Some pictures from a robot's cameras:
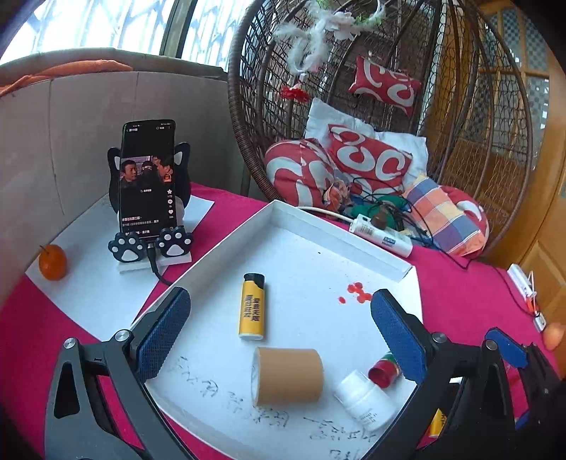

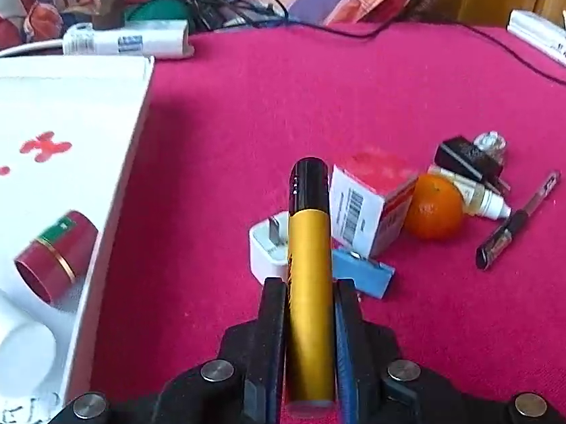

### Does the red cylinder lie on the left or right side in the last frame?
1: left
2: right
1

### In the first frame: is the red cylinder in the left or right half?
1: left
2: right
2

